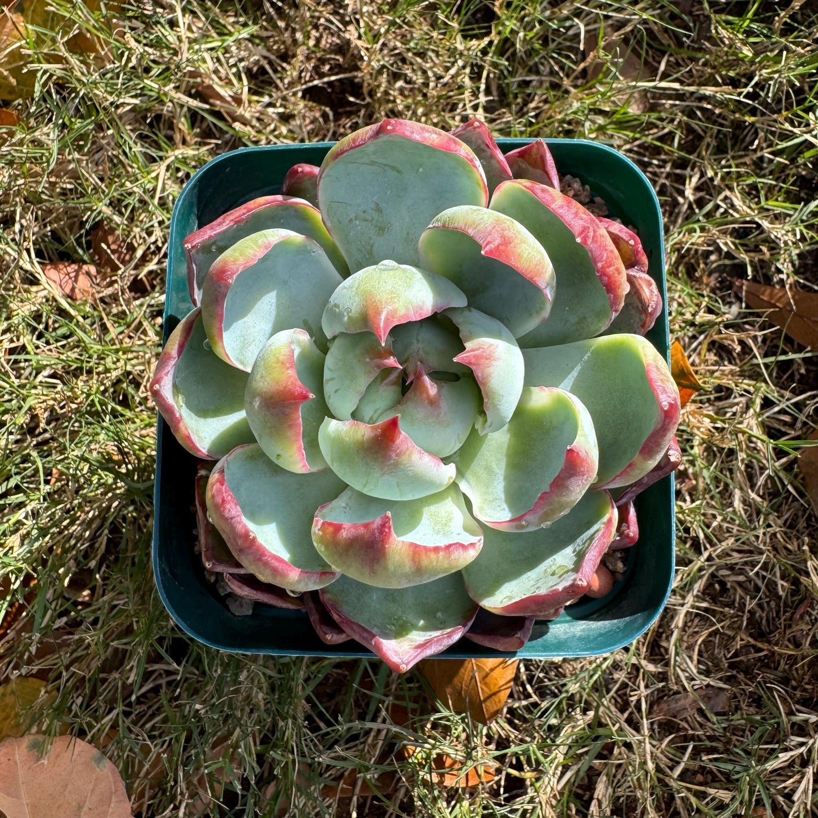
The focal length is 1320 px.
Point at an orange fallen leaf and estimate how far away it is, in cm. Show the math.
Pixel: (471, 684)
Endpoints: (418, 669), (510, 691)
Apparent size = √((510 - 418)² + (691 - 669)²) = 95 px
Physical size ≈ 2.0 cm
Depth = focal length · physical size / apparent size = 1320 · 2.0 / 95 = 27.8 cm
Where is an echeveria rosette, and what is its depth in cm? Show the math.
Pixel: (417, 389)
Endpoints: (405, 667), (429, 128)
Apparent size = √((429 - 405)² + (667 - 128)²) = 540 px
Physical size ≈ 8.9 cm
Depth = focal length · physical size / apparent size = 1320 · 8.9 / 540 = 21.8 cm
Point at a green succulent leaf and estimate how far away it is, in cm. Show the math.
Pixel: (393, 188)
Endpoints: (326, 224), (469, 149)
Apparent size = √((469 - 326)² + (224 - 149)²) = 161 px
Physical size ≈ 2.7 cm
Depth = focal length · physical size / apparent size = 1320 · 2.7 / 161 = 22.1 cm
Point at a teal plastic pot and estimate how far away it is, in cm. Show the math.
Pixel: (296, 626)
Endpoints: (161, 421), (672, 479)
Apparent size = √((672 - 161)² + (479 - 421)²) = 514 px
Physical size ≈ 9.5 cm
Depth = focal length · physical size / apparent size = 1320 · 9.5 / 514 = 24.4 cm
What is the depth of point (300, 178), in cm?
23.1
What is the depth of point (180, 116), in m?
0.301
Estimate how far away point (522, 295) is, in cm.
21.8
